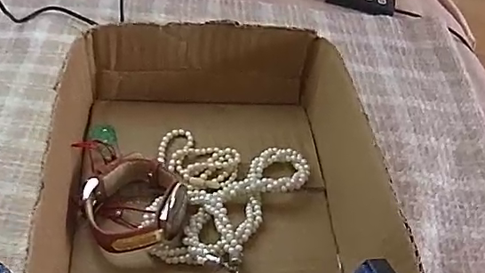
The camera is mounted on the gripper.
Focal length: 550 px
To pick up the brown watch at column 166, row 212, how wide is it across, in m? Best guess: 0.063 m.
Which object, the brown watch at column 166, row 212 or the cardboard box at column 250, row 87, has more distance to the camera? The cardboard box is farther.
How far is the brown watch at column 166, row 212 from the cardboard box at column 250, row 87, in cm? 13.3 cm or so.
